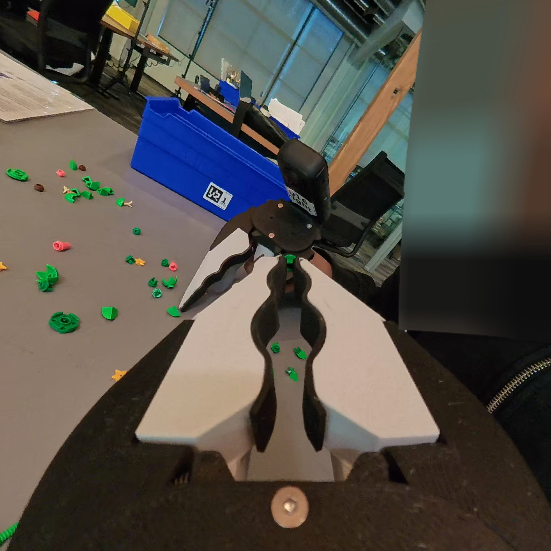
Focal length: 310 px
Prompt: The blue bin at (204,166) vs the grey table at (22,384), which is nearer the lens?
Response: The grey table

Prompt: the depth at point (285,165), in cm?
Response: 27.5 centimeters

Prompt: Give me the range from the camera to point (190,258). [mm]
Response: 387 millimeters

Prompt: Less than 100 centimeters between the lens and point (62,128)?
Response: Yes

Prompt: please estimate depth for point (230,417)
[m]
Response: 0.067 meters

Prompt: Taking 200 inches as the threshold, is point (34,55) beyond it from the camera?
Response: No

